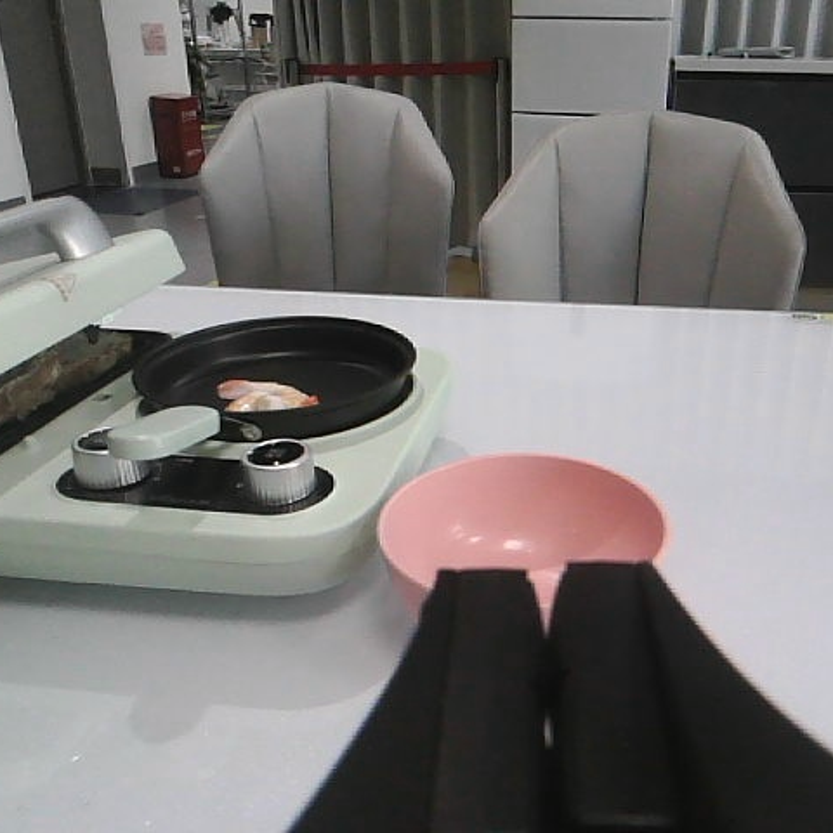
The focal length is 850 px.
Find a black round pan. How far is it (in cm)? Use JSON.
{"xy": [351, 363], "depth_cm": 57.9}
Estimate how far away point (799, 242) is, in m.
1.182
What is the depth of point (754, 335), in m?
0.825
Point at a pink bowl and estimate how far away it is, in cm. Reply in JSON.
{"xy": [533, 512], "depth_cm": 43.2}
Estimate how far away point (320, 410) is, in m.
0.460
